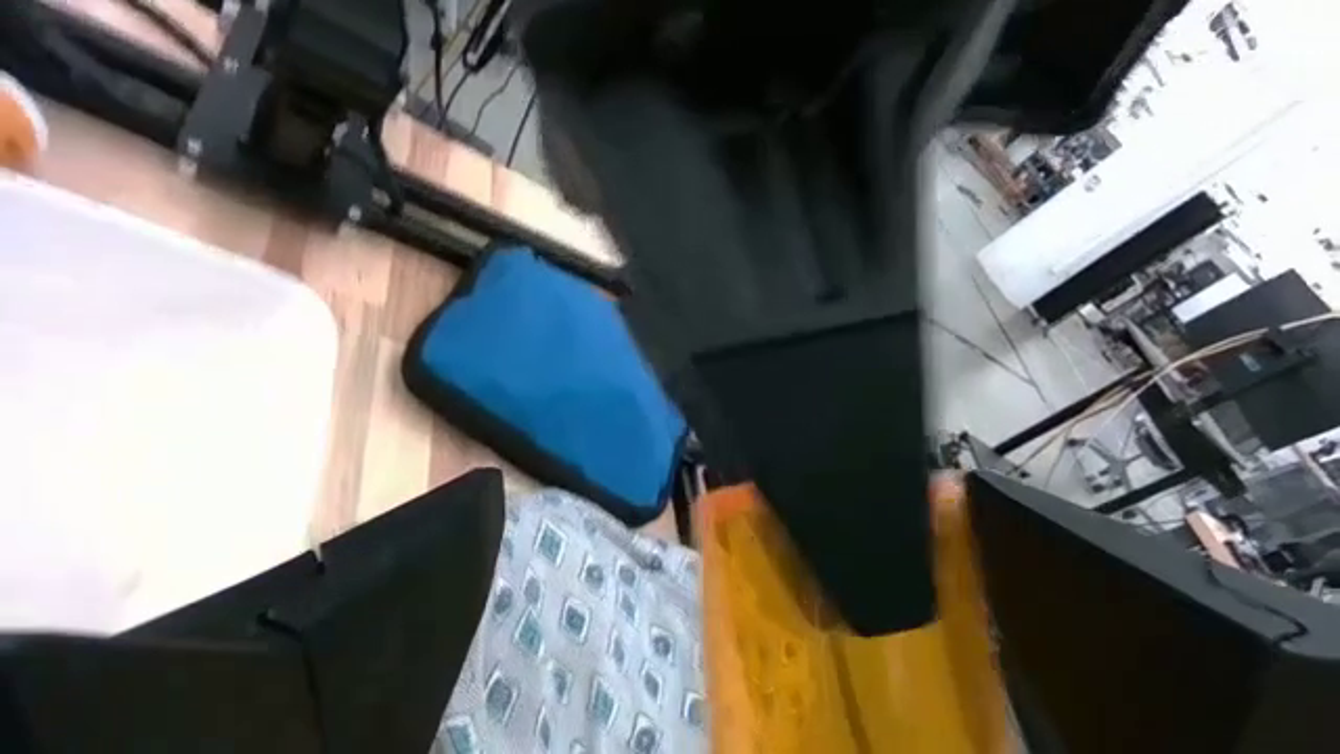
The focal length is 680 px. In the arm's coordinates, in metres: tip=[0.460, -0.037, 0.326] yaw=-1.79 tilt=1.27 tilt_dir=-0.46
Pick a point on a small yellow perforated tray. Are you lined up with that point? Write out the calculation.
Small yellow perforated tray: pixel (817, 690)
Where the gripper would land if it went straight down: below the image
Error right in the image ≈ 0.002 m
Error up in the image ≈ -0.033 m, after correcting for the viewing angle (in raw pixels, the point is above the landing spot)
Image right, in the arm's axes = (cos(yaw), sin(yaw)) = (cos(-1.79), sin(-1.79)) = (-0.217, -0.976)
Image up, in the arm's axes = (-sin(yaw), cos(yaw)) = (0.976, -0.217)
Move = error right * image right + error up * image up = 0.002 * (-0.217, -0.976) + (-0.033) * (0.976, -0.217) = (-0.033, 0.005) m
Target = tip + move = (0.460, -0.037) + (-0.033, 0.005) = (0.427, -0.032) m
Length of the move = sqrt((-0.033)^2 + 0.005^2) = 0.033 m
Lined up (within 0.02 m)? 0.033 >= 0.02, so no
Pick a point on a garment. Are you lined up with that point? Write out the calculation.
Garment: pixel (578, 681)
Where the gripper would land if it went straight down: below the image
Error right in the image ≈ 0.109 m
Error up in the image ≈ 0.077 m
Image right, in the arm's axes = (cos(yaw), sin(yaw)) = (cos(-1.79), sin(-1.79)) = (-0.217, -0.976)
Image up, in the arm's axes = (-sin(yaw), cos(yaw)) = (0.976, -0.217)
Move = error right * image right + error up * image up = 0.109 * (-0.217, -0.976) + 0.077 * (0.976, -0.217) = (0.051, -0.123) m
Target = tip + move = (0.460, -0.037) + (0.051, -0.123) = (0.511, -0.160) m
Length of the move = sqrt(0.051^2 + (-0.123)^2) = 0.133 m
Lined up (within 0.02 m)? 0.133 >= 0.02, so no
